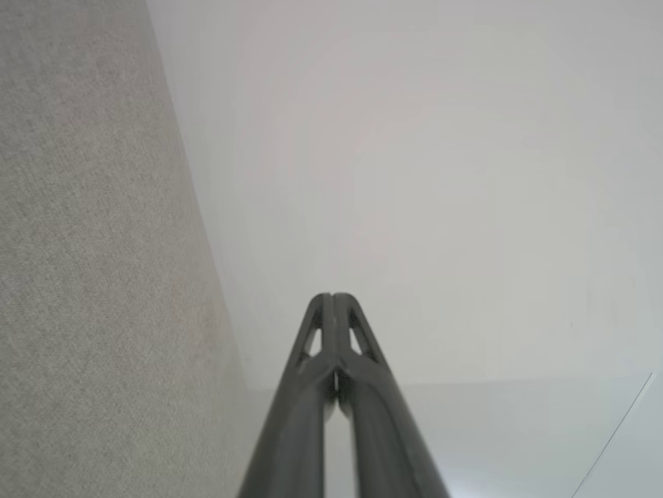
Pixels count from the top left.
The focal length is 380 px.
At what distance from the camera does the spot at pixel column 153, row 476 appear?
0.282 m.
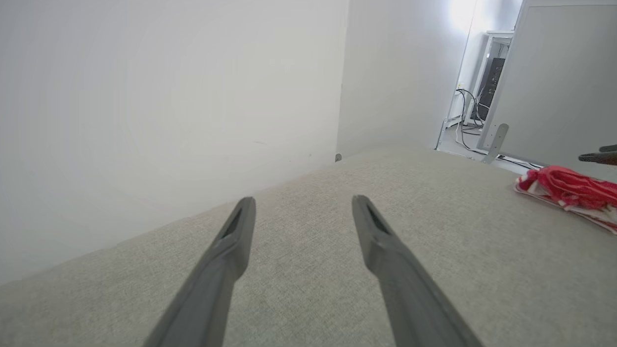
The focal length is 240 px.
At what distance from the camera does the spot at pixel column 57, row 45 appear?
0.262 m.
